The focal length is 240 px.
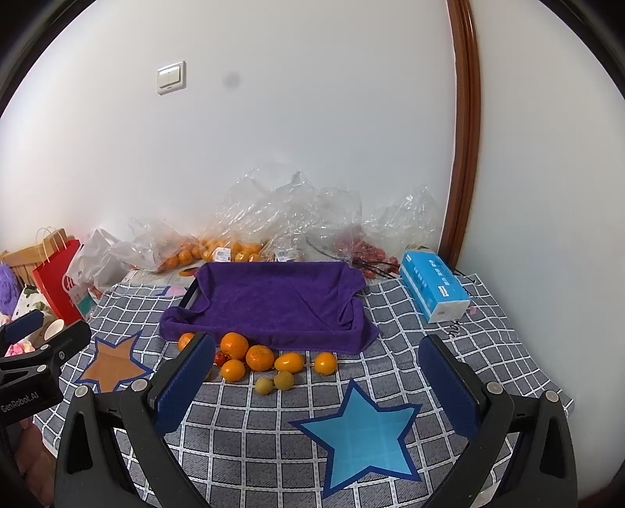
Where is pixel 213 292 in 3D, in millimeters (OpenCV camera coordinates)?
(-222, 55, 479)

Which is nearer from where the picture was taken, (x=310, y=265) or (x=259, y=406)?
(x=259, y=406)

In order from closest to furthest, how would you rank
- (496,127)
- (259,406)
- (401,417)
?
1. (401,417)
2. (259,406)
3. (496,127)

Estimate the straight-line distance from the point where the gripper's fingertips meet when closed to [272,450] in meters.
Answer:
0.210

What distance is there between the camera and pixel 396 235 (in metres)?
0.583

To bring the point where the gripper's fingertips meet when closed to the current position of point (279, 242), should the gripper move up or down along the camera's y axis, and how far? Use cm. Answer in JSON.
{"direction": "up", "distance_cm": 9.1}

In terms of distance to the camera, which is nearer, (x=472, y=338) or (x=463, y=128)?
(x=472, y=338)

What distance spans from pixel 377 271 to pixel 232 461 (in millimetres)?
461

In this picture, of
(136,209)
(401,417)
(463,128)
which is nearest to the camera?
(401,417)

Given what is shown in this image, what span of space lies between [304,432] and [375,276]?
36.5 cm

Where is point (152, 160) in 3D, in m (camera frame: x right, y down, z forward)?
(-0.470, -0.301, 0.523)

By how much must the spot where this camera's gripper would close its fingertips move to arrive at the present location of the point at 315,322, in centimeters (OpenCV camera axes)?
(-0.3, 6.1, 28.5)

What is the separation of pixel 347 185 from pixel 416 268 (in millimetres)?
295

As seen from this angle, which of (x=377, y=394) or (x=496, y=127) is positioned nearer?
(x=377, y=394)

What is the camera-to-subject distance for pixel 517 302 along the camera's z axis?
0.406m

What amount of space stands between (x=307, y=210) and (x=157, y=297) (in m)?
0.395

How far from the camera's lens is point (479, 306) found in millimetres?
435

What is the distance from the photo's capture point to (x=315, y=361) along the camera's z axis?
1.071 feet

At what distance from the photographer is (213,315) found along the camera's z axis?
420mm

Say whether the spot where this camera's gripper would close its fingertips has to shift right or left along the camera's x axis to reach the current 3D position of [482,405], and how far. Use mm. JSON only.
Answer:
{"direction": "right", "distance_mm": 52}

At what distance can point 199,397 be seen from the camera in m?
0.278

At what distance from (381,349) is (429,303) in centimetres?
12.5

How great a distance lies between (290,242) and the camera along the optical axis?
54.0cm

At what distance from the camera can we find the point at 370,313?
434mm

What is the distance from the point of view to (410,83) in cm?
45.8

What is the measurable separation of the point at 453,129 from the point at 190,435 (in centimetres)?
86.9

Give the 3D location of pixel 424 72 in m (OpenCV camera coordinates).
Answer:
(0.282, -0.511, 0.435)
